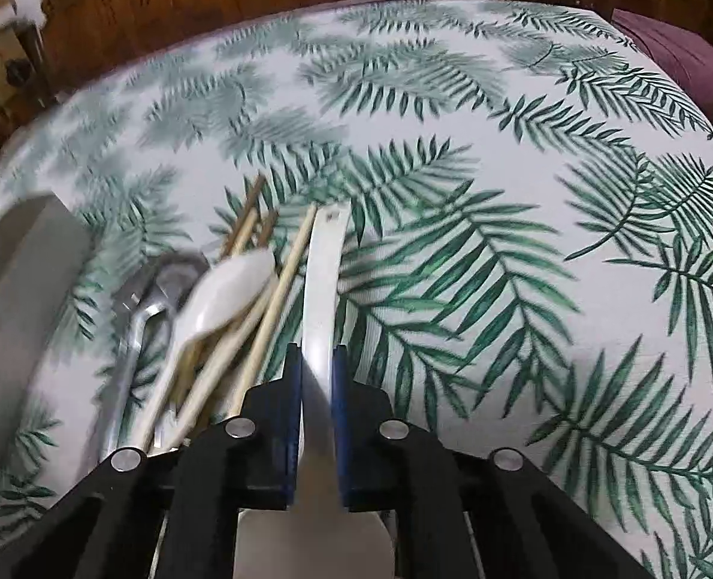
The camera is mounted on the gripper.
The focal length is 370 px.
1. Need depth of the white ladle at (318, 281) from the camera. [centimetres]
13.7 centimetres
2. pixel (398, 187) vs pixel (145, 412), which is further away
Pixel (398, 187)
3. Which of these two is further from the camera: pixel (343, 123), pixel (36, 337)?
Pixel (343, 123)
4. What is the Euclidean distance between the white ladle at (318, 281) and pixel (398, 187) (centimetres)?
9.2 centimetres
5. Depth-wise, pixel (504, 323) or pixel (510, 62): which comes first?
Pixel (504, 323)
6. If I'm looking through this camera, how far away is pixel (16, 321) (centimetres)?
15.7 centimetres
